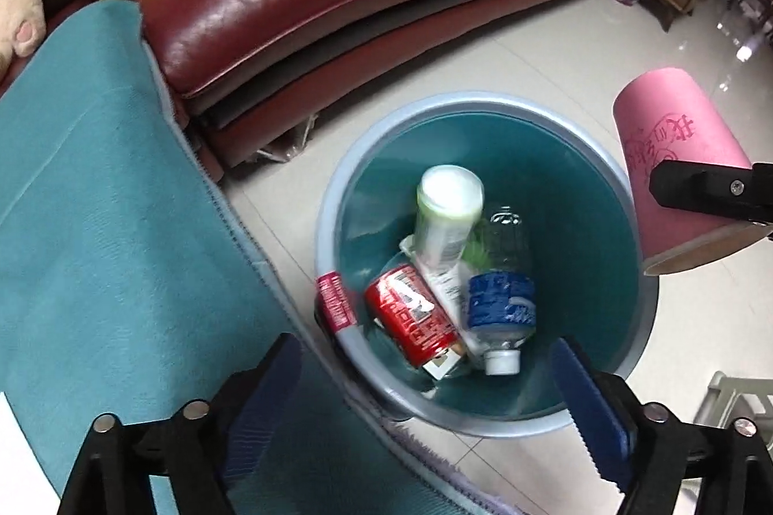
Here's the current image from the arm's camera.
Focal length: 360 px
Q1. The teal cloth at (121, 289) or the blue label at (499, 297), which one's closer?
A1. The teal cloth

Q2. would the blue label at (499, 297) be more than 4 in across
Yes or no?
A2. No

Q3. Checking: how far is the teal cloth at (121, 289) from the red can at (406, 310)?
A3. 10.9 in

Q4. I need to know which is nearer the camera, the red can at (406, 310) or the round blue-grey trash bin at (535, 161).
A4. The round blue-grey trash bin

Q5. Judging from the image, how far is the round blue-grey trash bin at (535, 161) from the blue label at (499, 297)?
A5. 4.7 in

